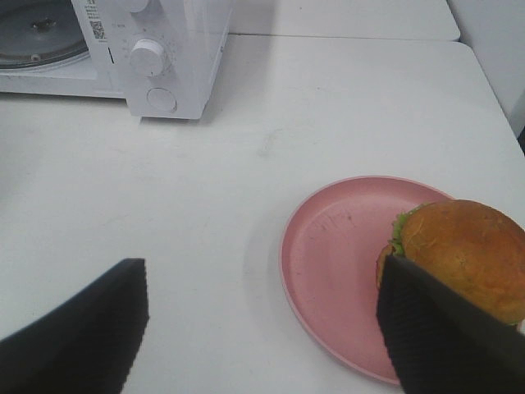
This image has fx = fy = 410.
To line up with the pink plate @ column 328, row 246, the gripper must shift right.
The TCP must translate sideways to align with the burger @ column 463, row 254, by 14.6 cm to the right.
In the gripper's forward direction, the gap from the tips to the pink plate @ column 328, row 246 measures 26.1 cm.
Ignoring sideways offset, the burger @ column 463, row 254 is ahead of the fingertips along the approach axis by 15.3 cm.
